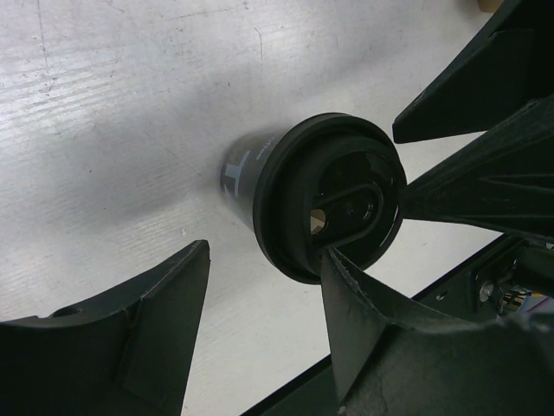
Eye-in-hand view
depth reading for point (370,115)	302 mm
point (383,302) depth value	84 mm
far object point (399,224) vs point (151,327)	point (399,224)
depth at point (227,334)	280 mm
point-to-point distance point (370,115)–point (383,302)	250 mm
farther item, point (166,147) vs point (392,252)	point (392,252)
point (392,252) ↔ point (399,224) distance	183 mm
